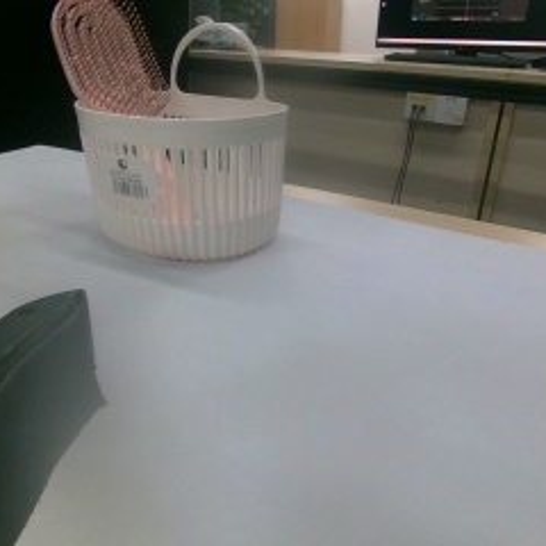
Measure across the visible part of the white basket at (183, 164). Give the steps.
Real size ≈ 14.1 cm
Edge pixels: (89, 167), (285, 126)
Apparent size = √((285 - 89)² + (167 - 126)²) = 200 px
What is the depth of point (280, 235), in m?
0.41
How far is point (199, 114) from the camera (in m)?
0.42
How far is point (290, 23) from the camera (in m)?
3.32
